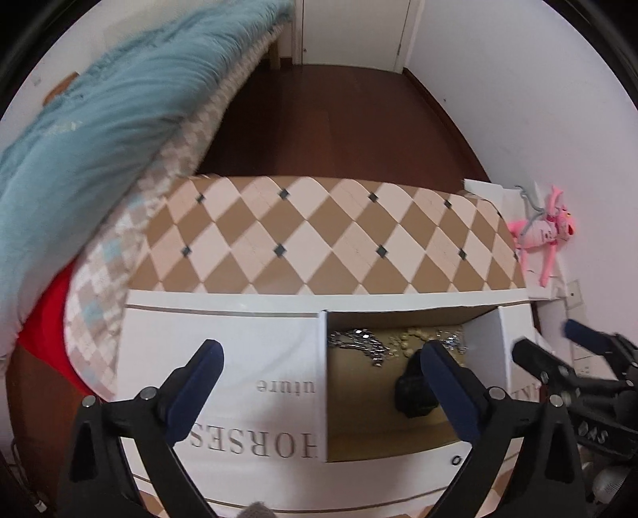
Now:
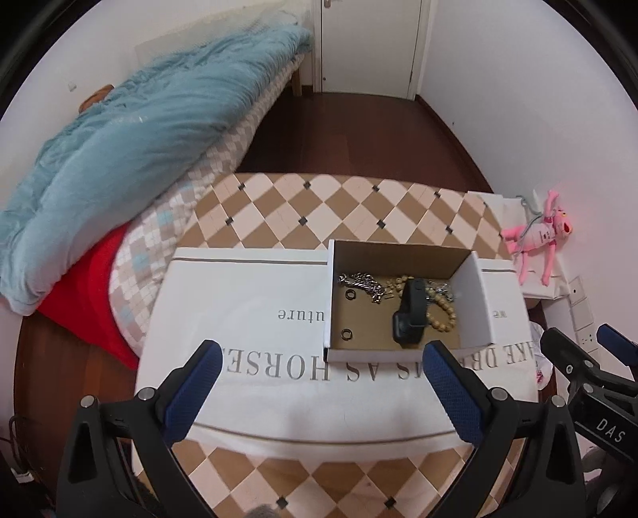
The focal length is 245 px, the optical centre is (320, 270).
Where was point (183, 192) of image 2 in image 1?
[132, 210]
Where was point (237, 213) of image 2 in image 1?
[195, 239]
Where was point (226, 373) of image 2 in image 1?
[207, 449]
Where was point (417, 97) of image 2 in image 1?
[405, 70]
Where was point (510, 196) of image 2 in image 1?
[509, 186]
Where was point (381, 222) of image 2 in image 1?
[381, 248]
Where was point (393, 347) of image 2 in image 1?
[397, 419]
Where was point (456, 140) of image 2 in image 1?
[447, 118]
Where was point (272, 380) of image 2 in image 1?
[259, 459]
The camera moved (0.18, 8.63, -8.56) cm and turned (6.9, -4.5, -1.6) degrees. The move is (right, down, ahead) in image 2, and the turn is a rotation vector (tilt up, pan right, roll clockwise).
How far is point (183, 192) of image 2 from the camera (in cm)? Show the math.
Same point in image 1: (132, 210)
Lens distortion: too large to triangulate
Estimated depth ≈ 39.6 cm
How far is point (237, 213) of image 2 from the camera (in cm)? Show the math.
Same point in image 1: (195, 239)
Lens distortion: too large to triangulate
Estimated depth ≈ 38.2 cm
